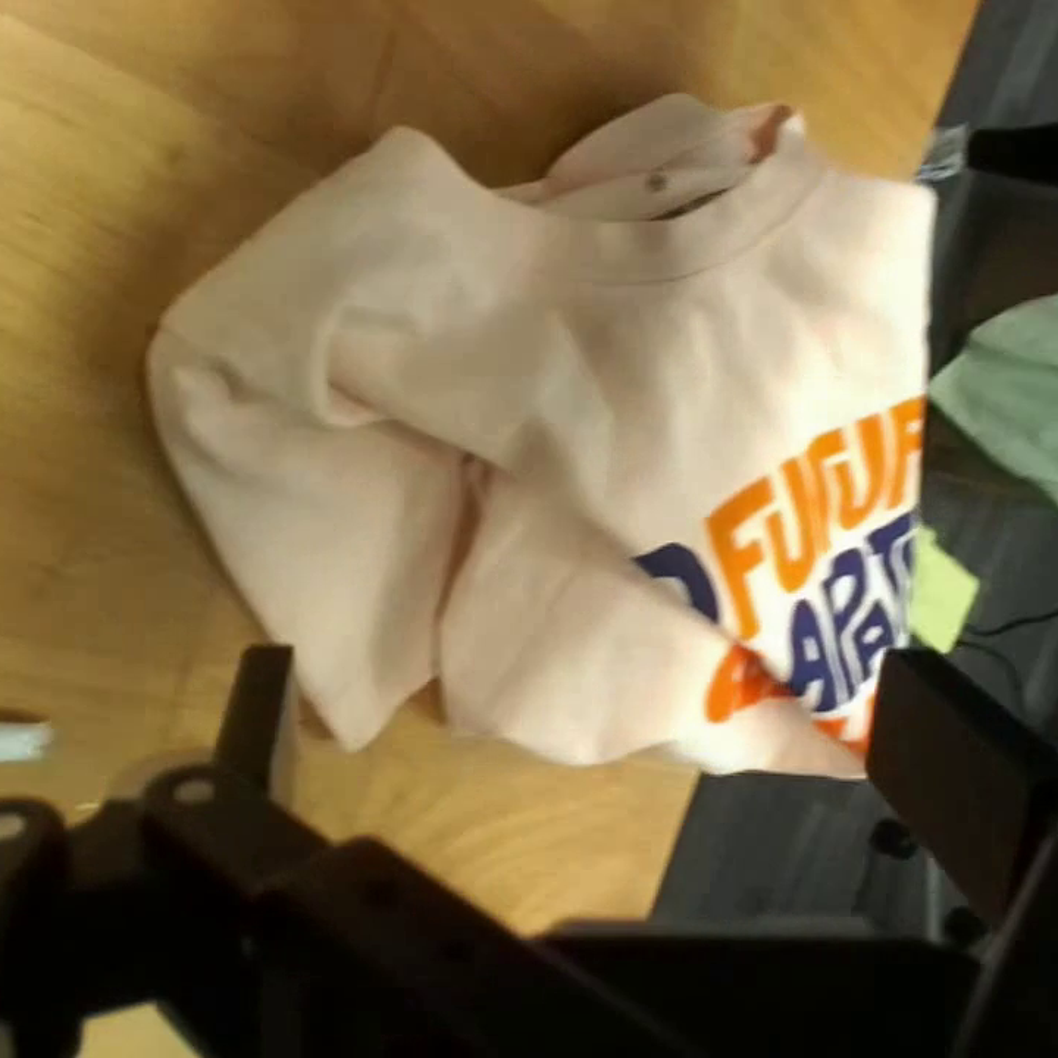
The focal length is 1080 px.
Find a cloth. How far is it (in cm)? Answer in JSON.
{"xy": [540, 398], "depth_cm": 28.8}
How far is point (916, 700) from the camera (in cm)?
14.8
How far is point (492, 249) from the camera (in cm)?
29.2
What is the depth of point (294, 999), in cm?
9.4
